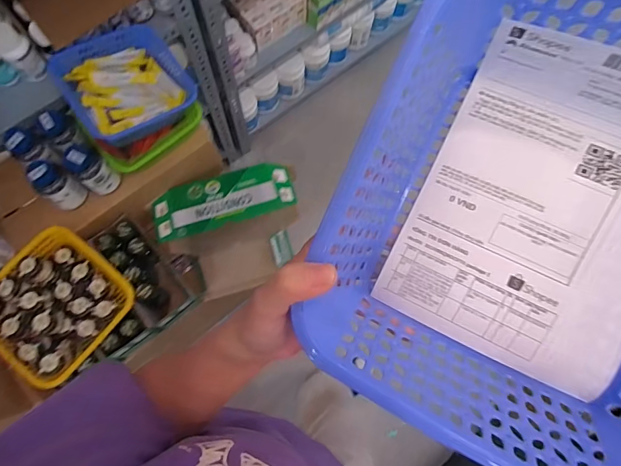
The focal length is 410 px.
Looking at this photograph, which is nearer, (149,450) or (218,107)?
(149,450)

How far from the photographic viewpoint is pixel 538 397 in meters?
0.26

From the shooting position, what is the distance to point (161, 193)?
88.3 centimetres

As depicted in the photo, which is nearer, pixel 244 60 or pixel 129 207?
pixel 129 207

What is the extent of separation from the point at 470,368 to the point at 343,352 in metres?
0.09

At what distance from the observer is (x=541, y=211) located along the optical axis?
256mm

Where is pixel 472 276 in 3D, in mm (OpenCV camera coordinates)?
(104, 28, 266)

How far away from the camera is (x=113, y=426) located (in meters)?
0.28

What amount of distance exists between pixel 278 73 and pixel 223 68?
13.22 inches

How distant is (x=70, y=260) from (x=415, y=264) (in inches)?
28.26

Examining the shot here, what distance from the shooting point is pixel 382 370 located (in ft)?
0.76

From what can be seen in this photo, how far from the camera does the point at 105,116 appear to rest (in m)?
0.70

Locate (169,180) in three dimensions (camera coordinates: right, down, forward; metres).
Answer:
(-0.307, -0.115, 0.879)

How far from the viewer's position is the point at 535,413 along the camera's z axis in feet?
0.80

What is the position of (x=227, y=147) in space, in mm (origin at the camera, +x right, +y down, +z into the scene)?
(-278, -284, 1348)

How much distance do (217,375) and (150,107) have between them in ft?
1.96

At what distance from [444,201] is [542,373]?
12.3 cm

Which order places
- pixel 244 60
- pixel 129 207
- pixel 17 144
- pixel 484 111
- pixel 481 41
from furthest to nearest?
pixel 244 60 > pixel 129 207 > pixel 17 144 > pixel 484 111 > pixel 481 41

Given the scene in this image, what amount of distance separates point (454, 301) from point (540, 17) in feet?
0.54

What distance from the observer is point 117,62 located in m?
0.75

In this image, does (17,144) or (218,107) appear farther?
(218,107)

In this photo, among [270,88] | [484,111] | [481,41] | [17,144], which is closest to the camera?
[481,41]

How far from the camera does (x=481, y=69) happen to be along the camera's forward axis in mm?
256
